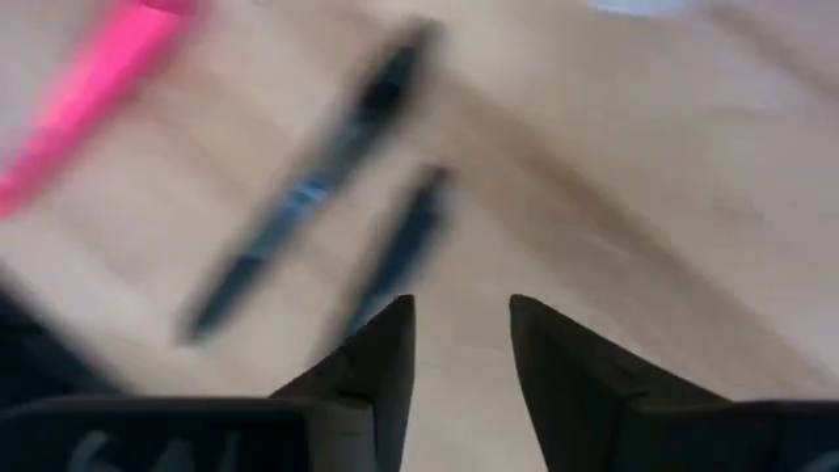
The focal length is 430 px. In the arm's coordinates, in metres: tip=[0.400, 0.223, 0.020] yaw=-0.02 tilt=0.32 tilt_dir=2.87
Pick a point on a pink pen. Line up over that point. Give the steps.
Pink pen: at (147, 21)
Where the gripper would land: (472, 291)
Offset right in the image ≈ -0.098 m
Offset up in the image ≈ 0.074 m
Image right, in the arm's axes = (cos(yaw), sin(yaw)) = (cos(-0.02), sin(-0.02)) = (1.000, -0.020)
Image up, in the arm's axes = (-sin(yaw), cos(yaw)) = (0.020, 1.000)
Move = offset right * image right + offset up * image up = -0.098 * (1.000, -0.020) + 0.074 * (0.020, 1.000) = (-0.097, 0.076) m
Target = tip + move = (0.400, 0.223) + (-0.097, 0.076) = (0.303, 0.299) m
Length of the move = sqrt((-0.097)^2 + 0.076^2) = 0.123 m
Lined up to begin with (within 0.02 m)? 0.123 >= 0.02, so no
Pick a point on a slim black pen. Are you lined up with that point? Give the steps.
Slim black pen: at (374, 113)
Where the gripper would land: (472, 291)
Offset right in the image ≈ -0.029 m
Offset up in the image ≈ 0.048 m
Image right, in the arm's axes = (cos(yaw), sin(yaw)) = (cos(-0.02), sin(-0.02)) = (1.000, -0.020)
Image up, in the arm's axes = (-sin(yaw), cos(yaw)) = (0.020, 1.000)
Move = offset right * image right + offset up * image up = -0.029 * (1.000, -0.020) + 0.048 * (0.020, 1.000) = (-0.028, 0.049) m
Target = tip + move = (0.400, 0.223) + (-0.028, 0.049) = (0.372, 0.272) m
Length of the move = sqrt((-0.028)^2 + 0.049^2) = 0.056 m
Lined up (within 0.02 m)? 0.056 >= 0.02, so no
